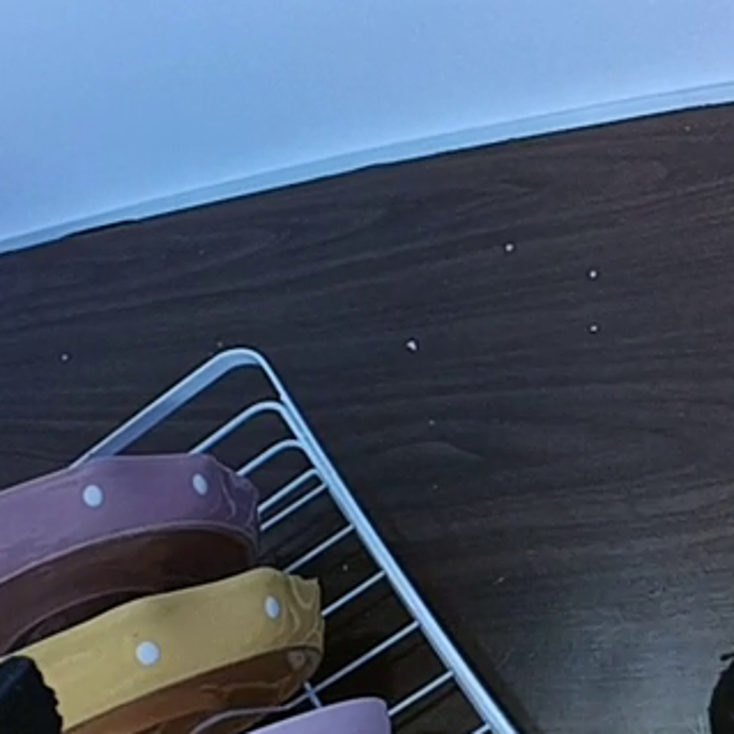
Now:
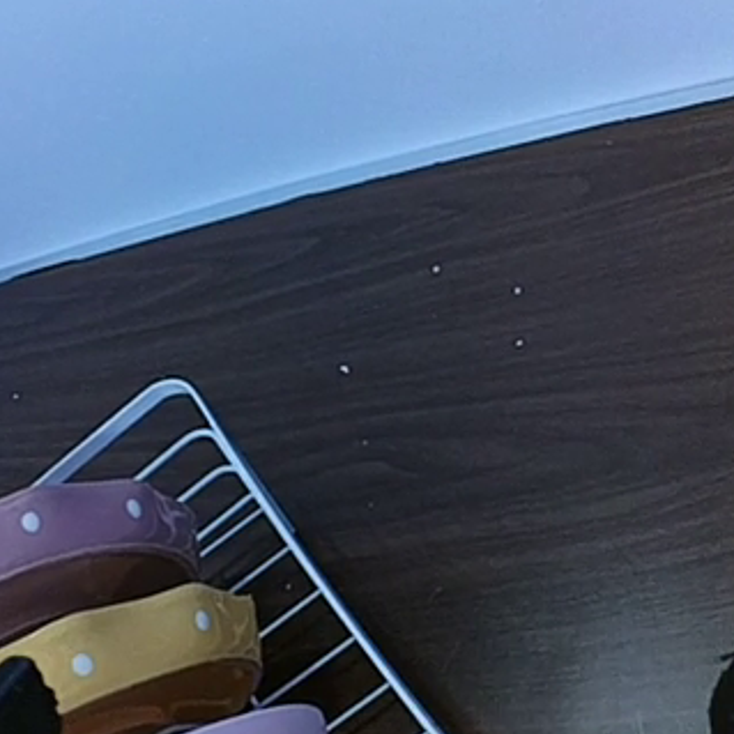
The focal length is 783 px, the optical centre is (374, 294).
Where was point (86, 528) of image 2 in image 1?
[149, 503]
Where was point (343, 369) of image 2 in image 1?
[411, 345]
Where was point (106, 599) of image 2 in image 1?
[171, 581]
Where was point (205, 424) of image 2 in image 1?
[274, 396]
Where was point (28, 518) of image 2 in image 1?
[90, 492]
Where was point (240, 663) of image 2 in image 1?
[303, 651]
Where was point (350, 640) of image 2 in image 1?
[412, 627]
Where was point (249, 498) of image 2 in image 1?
[312, 473]
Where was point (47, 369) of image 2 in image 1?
[98, 331]
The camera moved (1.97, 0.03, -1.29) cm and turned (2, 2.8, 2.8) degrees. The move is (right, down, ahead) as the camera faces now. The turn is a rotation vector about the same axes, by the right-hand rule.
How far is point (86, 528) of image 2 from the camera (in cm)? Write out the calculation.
In image 1: (149, 503)
Lens distortion: too large to triangulate
Depth by eye ≈ 27.3 cm
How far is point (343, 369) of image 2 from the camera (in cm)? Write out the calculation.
In image 1: (411, 345)
Lens distortion: small
With the camera's turn undone = (411, 345) rotated by (-2, -2.8, -2.8) degrees = (376, 372)
Shift in x = 376 - 343 = 33 px
Pixels from centre = 376 - 374 = 2 px
Depth = (focal length * move right - pixels from centre * move ahead) / shift = (783 * 1.97 - 2 * (-1.29)) / 33 = (1542.51 - (-2.58)) / 33 = 1545.09 / 33 = 46.8 cm
